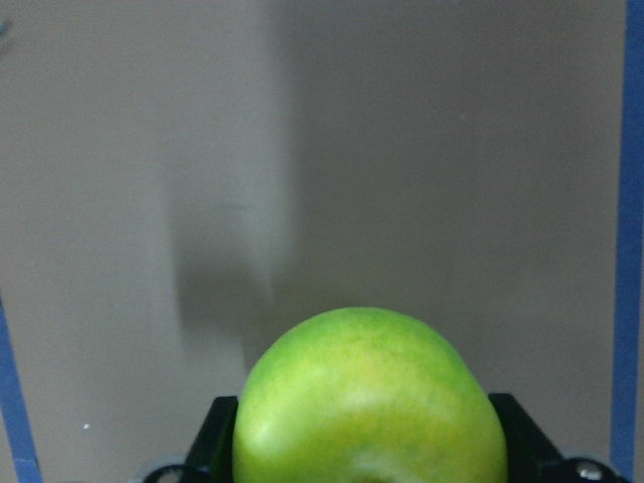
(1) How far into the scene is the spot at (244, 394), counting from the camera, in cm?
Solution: 13.1
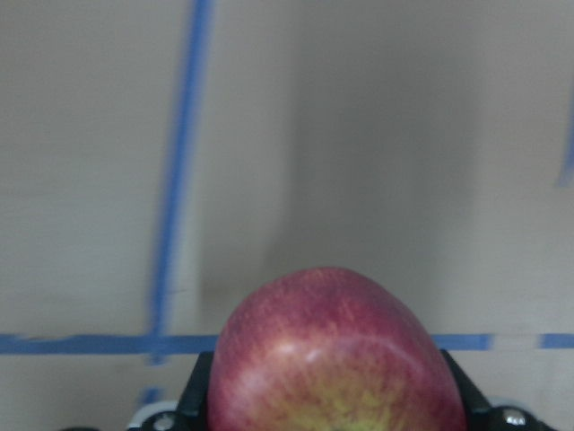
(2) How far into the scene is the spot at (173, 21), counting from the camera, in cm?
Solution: 21.7
